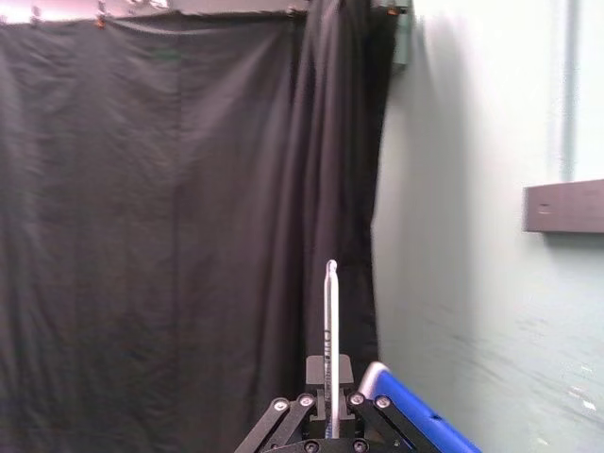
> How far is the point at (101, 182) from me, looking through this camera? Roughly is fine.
roughly 1.3 meters
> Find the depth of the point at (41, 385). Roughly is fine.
roughly 1.3 meters
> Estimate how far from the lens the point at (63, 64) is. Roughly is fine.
roughly 1.3 meters
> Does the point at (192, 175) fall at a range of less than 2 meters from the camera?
yes
